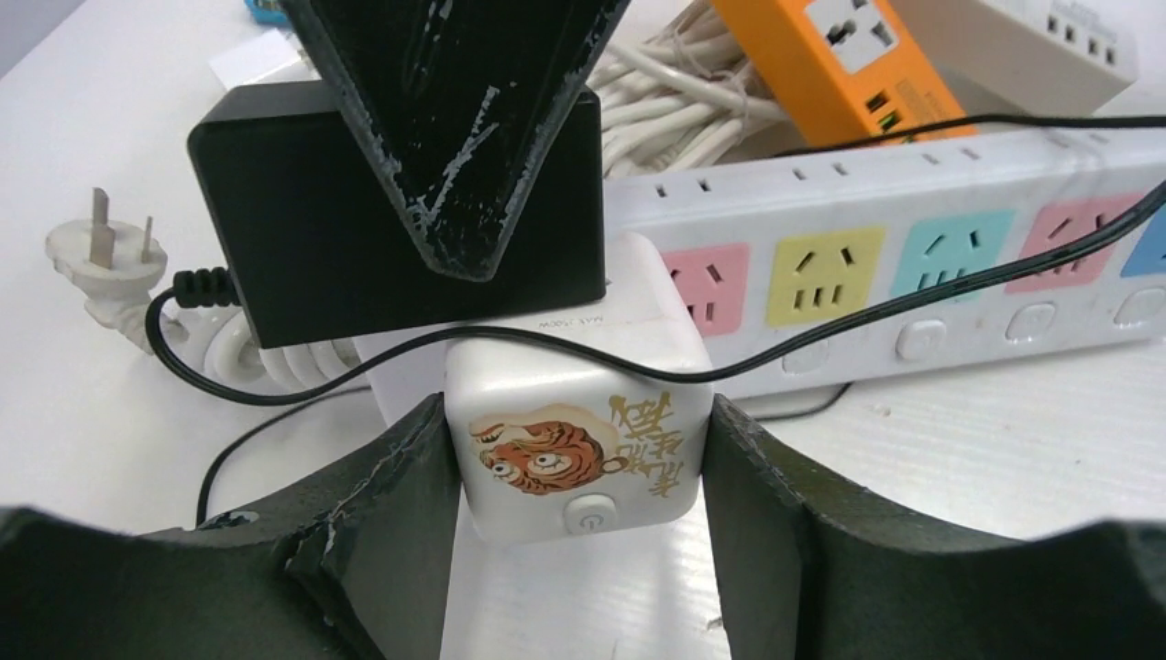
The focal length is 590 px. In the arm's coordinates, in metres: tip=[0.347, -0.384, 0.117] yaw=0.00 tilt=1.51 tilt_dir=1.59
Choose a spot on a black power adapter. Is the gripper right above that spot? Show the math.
Black power adapter: pixel (333, 278)
Spot straight below the gripper: (582, 398)
Offset right in the picture ≈ -0.037 m
Offset up in the picture ≈ 0.005 m
Picture right, in the arm's axes = (cos(yaw), sin(yaw)) = (cos(0.00), sin(0.00)) = (1.000, 0.000)
Picture up, in the arm's axes = (-sin(yaw), cos(yaw)) = (0.000, 1.000)
Move = offset right × picture right + offset up × picture up = -0.037 × (1.000, 0.000) + 0.005 × (0.000, 1.000) = (-0.037, 0.005) m
Goal = tip + move = (0.347, -0.384) + (-0.037, 0.005) = (0.310, -0.379) m
Length of the move = √((-0.037)² + 0.005²) = 0.037 m
Lined up (within 0.02 m)? 0.037 ≥ 0.02, so no
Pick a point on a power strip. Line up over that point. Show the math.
Power strip: pixel (803, 237)
Spot straight below the gripper: (582, 398)
Offset right in the picture ≈ 0.065 m
Offset up in the picture ≈ 0.048 m
Picture right, in the arm's axes = (cos(yaw), sin(yaw)) = (cos(0.00), sin(0.00)) = (1.000, 0.000)
Picture up, in the arm's axes = (-sin(yaw), cos(yaw)) = (0.000, 1.000)
Move = offset right × picture right + offset up × picture up = 0.065 × (1.000, 0.000) + 0.048 × (0.000, 1.000) = (0.065, 0.048) m
Goal = tip + move = (0.347, -0.384) + (0.065, 0.048) = (0.412, -0.336) m
Length of the move = √(0.065² + 0.048²) = 0.081 m
Already lined up (within 0.02 m)? 0.081 ≥ 0.02, so no
